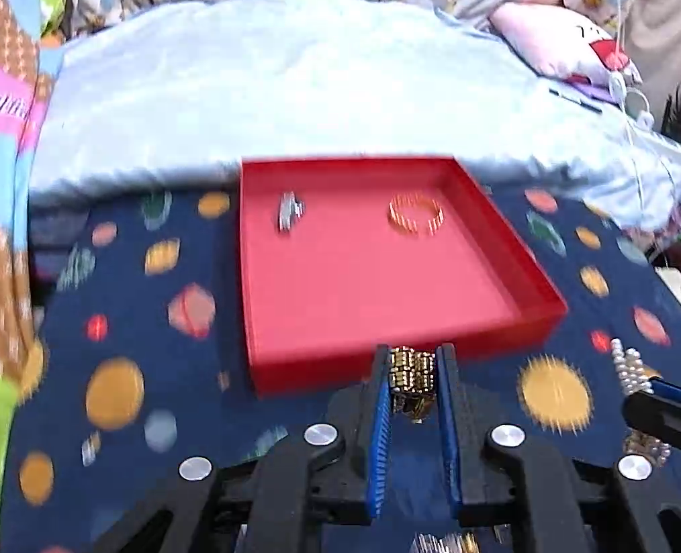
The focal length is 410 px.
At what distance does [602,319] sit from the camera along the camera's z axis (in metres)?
0.350

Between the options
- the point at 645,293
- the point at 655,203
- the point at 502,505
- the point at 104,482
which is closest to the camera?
the point at 502,505

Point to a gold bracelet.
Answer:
[416,215]

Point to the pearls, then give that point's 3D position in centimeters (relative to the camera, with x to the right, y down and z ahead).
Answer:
[632, 373], at (13.8, 5.0, 15.9)

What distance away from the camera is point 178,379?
282 millimetres

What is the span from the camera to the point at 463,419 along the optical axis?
3.26 inches

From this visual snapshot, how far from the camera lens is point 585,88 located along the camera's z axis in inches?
34.35

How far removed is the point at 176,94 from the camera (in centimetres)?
52.3

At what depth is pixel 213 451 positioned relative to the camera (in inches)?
9.71

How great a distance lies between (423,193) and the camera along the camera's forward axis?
0.469 m

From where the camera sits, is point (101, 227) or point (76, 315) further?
point (101, 227)

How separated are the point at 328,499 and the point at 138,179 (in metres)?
0.427

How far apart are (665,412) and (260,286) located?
30.4 cm

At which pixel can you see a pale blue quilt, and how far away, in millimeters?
(293, 94), 556 millimeters

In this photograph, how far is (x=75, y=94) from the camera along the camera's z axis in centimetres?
51.1

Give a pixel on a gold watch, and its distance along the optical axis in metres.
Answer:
(412, 381), 0.121 metres

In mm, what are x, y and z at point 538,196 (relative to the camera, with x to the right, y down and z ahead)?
(265, -108, 504)

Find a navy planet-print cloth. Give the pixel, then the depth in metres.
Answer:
[132,349], 0.294 metres

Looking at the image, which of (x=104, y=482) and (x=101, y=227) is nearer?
(x=104, y=482)

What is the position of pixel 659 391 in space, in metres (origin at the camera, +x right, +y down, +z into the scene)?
(0.142, 0.057, 0.142)

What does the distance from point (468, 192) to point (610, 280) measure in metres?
0.194

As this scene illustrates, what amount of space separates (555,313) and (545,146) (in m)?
0.376
